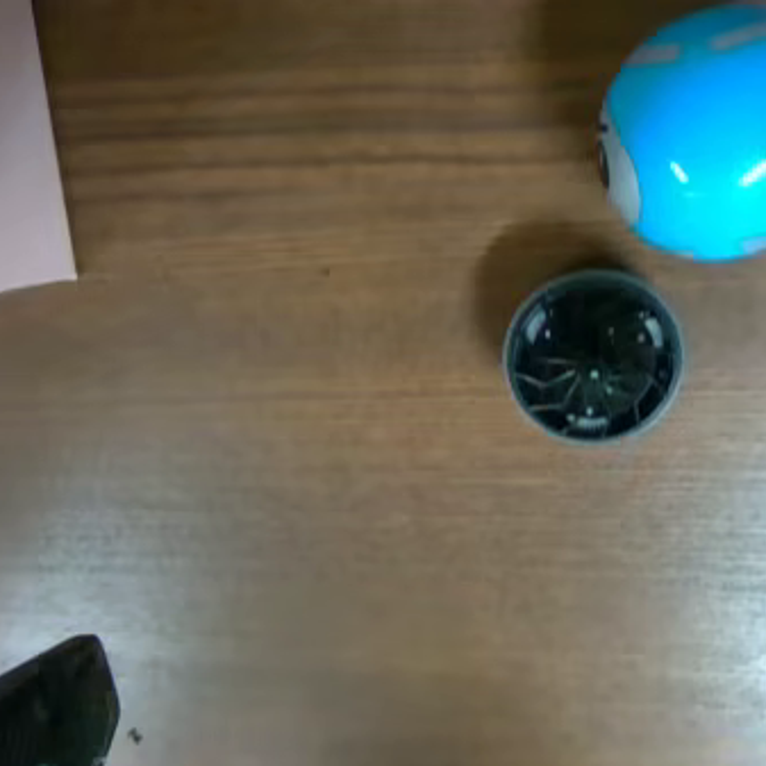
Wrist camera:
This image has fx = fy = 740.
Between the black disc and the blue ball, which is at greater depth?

black disc

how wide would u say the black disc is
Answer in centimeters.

5.1

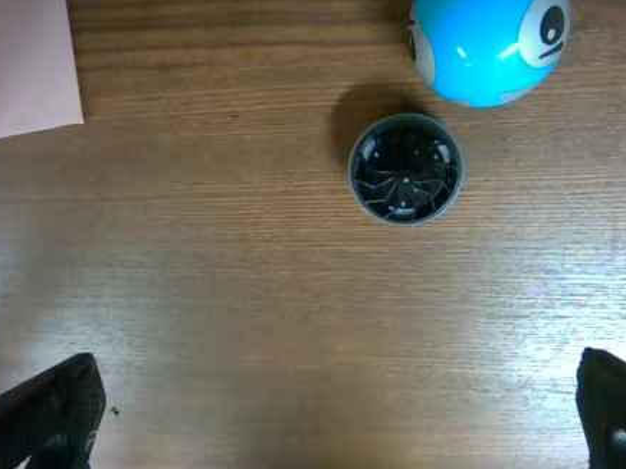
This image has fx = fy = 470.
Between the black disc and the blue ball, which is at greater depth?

black disc

